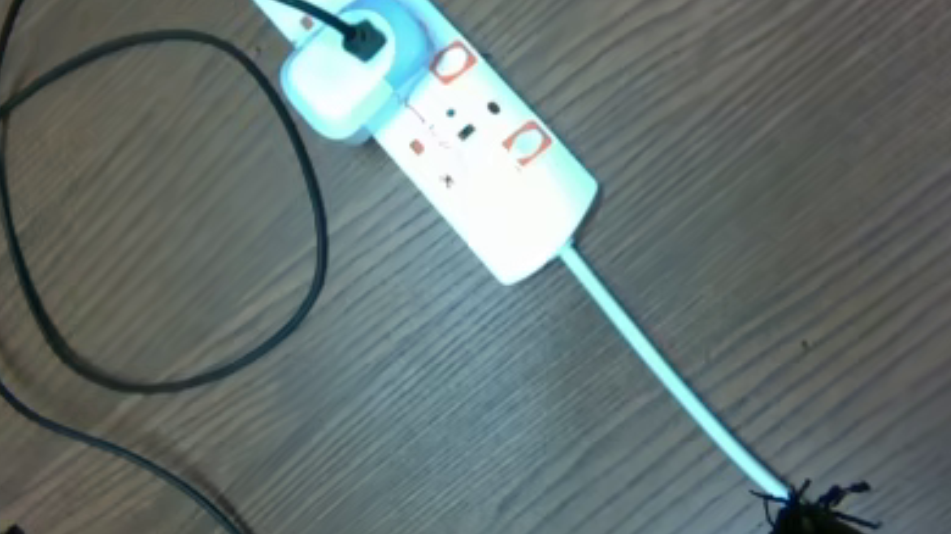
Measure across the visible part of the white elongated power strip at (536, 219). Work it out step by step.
Physical size ≈ 6.3 cm
Opposite edges: (488, 264), (587, 174)
Apparent size = √((587 − 488)² + (264 − 174)²) = 134 px
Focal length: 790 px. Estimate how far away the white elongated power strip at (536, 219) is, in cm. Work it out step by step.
Distance = focal length × physical size ÷ apparent size = 790 × 6.3 ÷ 134 = 37.1 cm
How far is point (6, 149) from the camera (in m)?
0.474
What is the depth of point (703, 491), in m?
0.378
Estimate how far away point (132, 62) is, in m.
0.454
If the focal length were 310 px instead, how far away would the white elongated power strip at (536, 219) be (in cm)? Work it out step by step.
Distance = focal length × physical size ÷ apparent size = 310 × 6.3 ÷ 134 = 14.6 cm
